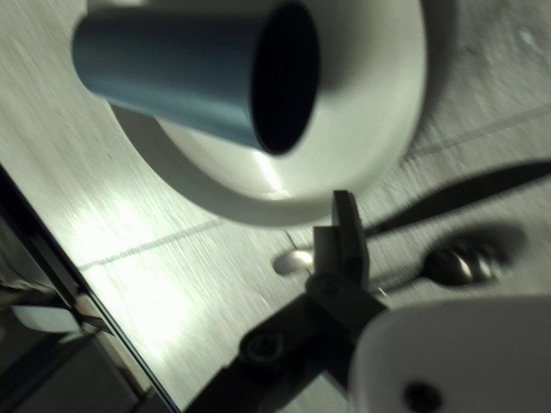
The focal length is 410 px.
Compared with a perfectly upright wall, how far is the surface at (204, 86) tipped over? 80 deg
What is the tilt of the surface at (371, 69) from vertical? 80 deg
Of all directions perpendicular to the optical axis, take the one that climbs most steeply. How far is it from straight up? 52 deg
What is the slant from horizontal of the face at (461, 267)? 5 deg
